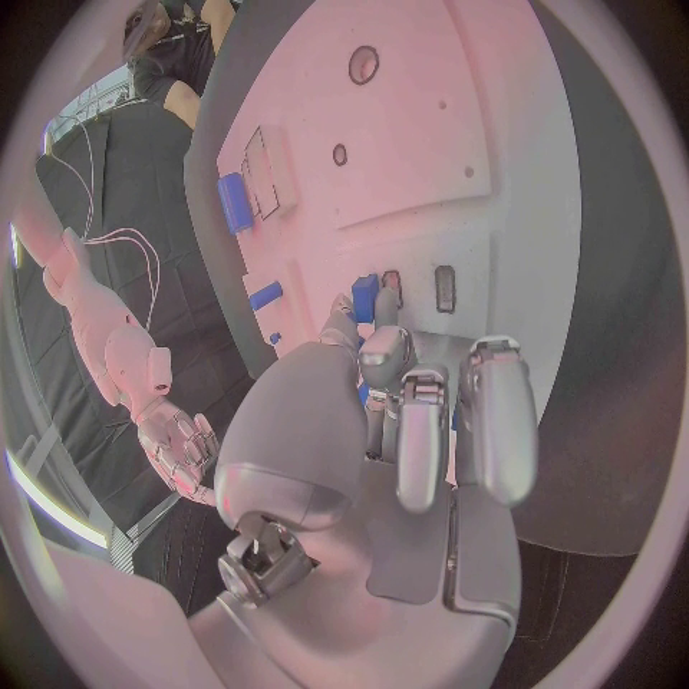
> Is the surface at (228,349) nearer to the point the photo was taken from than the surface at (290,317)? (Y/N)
N
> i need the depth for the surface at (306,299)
Looks like 0.216 meters.
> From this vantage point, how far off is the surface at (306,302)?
Looks like 0.219 meters.
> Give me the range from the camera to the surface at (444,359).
It's roughly 0.134 meters from the lens.
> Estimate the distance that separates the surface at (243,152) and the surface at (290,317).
Around 0.185 meters.
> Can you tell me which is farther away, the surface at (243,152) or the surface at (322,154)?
It would be the surface at (243,152).
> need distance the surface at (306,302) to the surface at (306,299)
I'd say 0.003 meters.
